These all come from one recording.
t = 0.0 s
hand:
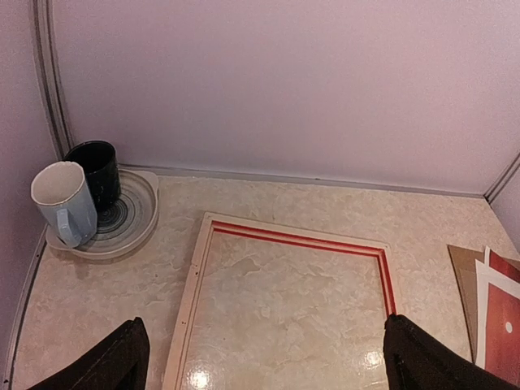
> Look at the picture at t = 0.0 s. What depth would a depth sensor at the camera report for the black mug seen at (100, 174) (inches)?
~14.9 inches
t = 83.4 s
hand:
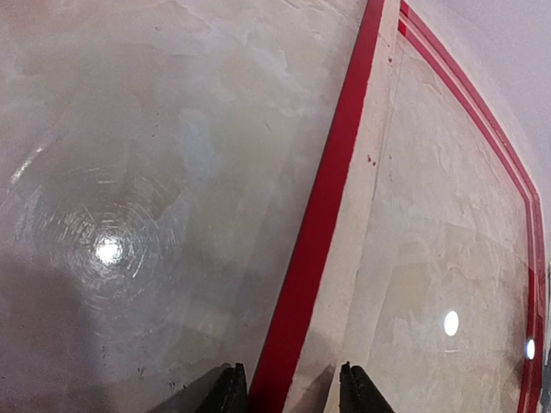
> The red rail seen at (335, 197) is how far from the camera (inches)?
~5.0 inches
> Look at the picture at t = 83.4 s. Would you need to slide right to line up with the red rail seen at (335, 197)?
yes
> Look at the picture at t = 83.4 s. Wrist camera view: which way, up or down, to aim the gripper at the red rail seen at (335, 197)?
up
